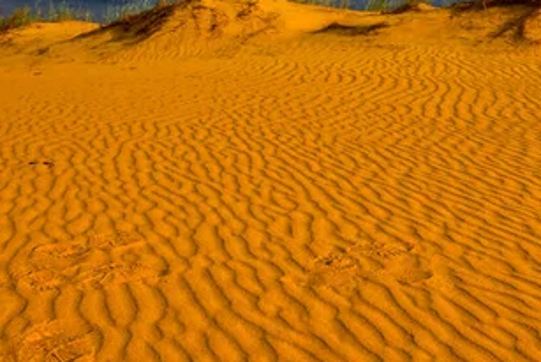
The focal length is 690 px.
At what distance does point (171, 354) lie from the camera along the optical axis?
409 cm

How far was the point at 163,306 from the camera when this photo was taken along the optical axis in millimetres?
4655

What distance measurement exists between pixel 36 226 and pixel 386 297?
10.6ft

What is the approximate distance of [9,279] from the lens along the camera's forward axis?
5.16m

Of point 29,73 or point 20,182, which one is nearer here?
point 20,182

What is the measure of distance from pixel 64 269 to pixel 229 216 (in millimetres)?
1560

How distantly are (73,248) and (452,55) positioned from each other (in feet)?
37.1

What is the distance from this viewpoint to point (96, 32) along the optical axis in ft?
73.3

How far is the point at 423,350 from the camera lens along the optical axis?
3.98 metres

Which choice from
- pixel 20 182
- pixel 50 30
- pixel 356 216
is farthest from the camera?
pixel 50 30

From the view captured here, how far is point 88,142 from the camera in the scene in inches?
361

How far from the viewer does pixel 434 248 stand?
17.9 feet

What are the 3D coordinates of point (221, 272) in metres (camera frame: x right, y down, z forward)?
(-0.35, 0.66, 5.14)

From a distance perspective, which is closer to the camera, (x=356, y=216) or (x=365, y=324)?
(x=365, y=324)

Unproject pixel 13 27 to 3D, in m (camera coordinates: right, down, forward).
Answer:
(-8.74, -5.28, 24.70)

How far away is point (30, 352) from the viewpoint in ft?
13.7

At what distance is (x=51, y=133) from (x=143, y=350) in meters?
6.24

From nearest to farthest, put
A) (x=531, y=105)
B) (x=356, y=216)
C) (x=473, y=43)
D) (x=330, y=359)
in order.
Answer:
(x=330, y=359)
(x=356, y=216)
(x=531, y=105)
(x=473, y=43)

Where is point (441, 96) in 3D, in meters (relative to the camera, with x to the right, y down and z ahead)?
(2.86, -1.41, 11.32)

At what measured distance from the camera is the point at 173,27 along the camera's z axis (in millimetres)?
19498

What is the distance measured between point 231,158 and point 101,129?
8.25 ft

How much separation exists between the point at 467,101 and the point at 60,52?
13.7 m
